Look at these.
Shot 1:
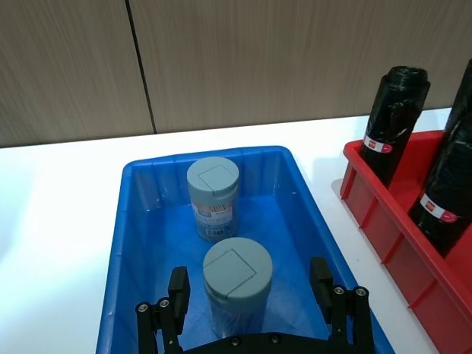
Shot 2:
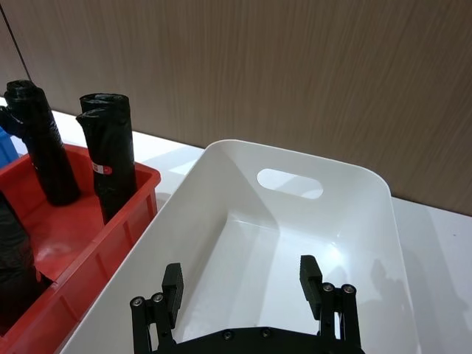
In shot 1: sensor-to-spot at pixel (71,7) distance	0.346 meters
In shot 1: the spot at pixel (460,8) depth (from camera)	0.430 meters
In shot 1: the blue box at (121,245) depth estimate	0.231 meters
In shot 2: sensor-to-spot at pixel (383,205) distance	0.283 meters
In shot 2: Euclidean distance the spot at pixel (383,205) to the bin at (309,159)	0.087 meters
